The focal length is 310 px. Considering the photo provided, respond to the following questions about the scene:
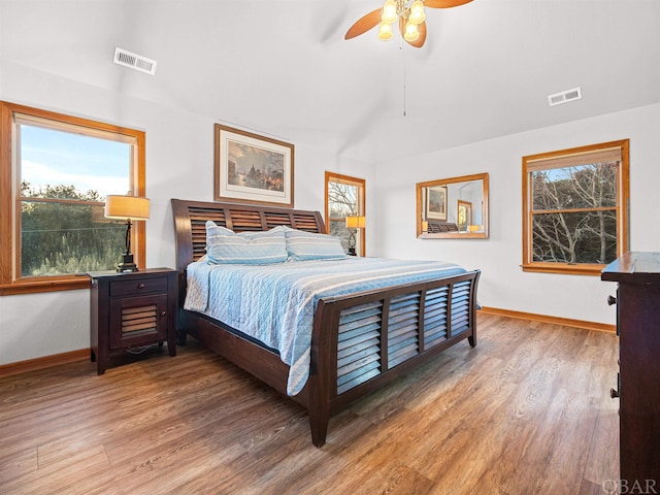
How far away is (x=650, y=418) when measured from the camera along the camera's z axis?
99 centimetres

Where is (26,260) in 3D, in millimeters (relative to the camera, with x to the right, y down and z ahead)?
(-2672, 113, 2719)

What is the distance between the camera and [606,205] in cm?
379

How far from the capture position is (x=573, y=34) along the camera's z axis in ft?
9.61

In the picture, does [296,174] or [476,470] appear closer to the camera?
[476,470]

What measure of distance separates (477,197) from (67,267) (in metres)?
5.17

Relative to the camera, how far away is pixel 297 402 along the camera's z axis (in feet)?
6.40

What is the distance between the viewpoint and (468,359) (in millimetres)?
2855

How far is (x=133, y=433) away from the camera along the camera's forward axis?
5.80 ft

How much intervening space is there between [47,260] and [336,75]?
351 centimetres

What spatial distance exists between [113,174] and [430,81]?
12.3ft

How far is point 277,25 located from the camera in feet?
9.43

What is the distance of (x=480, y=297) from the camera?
478 cm

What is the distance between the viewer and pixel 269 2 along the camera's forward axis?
105 inches

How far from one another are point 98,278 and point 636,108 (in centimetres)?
575

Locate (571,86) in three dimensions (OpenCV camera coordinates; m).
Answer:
(2.69, -1.79, 3.43)

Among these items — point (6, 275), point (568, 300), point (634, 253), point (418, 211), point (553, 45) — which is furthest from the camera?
point (418, 211)

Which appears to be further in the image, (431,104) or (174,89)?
(431,104)

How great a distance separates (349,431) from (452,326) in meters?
1.49

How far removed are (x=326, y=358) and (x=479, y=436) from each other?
3.20 ft

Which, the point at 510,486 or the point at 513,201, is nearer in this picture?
the point at 510,486

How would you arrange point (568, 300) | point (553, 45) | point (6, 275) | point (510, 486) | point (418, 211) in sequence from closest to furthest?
point (510, 486), point (6, 275), point (553, 45), point (568, 300), point (418, 211)

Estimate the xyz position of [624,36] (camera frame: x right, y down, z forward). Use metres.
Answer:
(2.73, -1.95, 2.86)
